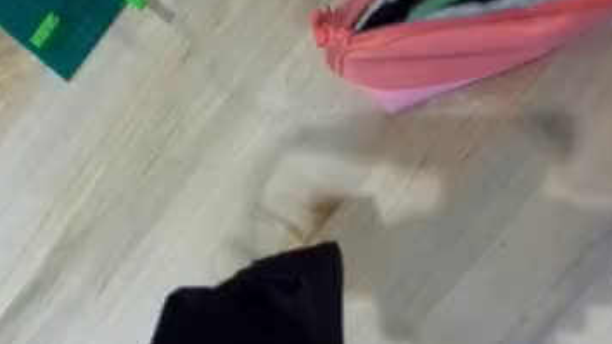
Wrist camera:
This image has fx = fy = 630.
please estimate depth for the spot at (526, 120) 39.8 cm
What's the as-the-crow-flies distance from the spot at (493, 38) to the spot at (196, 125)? 20.5 cm
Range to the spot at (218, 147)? 43.1 cm
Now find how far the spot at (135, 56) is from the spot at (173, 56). 2.7 cm
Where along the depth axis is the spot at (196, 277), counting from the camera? 43.2 cm
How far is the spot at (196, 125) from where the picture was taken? 43.4 cm
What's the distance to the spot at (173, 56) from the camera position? 43.9 cm
